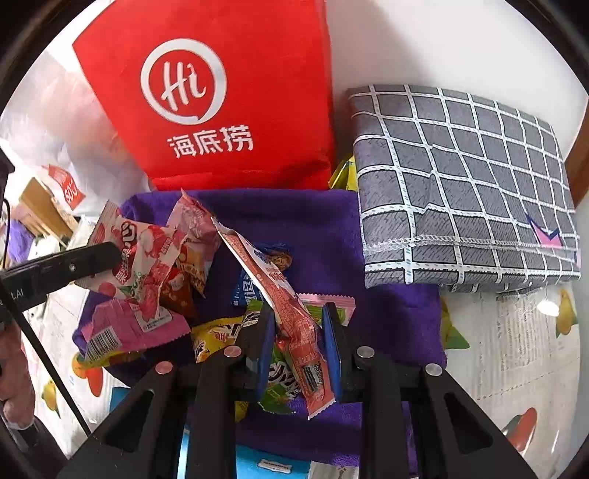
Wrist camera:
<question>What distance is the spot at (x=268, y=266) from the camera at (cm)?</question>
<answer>About 12.8 cm.</answer>
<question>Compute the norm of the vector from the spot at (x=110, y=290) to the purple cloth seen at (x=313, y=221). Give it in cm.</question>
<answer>About 18.3 cm.</answer>
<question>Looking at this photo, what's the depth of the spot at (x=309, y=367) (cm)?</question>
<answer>About 10.5 cm.</answer>
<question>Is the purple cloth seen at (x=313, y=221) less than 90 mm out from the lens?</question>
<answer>No.</answer>
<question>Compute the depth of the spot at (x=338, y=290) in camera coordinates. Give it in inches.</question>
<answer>About 7.3 in.</answer>
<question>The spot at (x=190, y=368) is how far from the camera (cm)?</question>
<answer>About 7.0 cm.</answer>
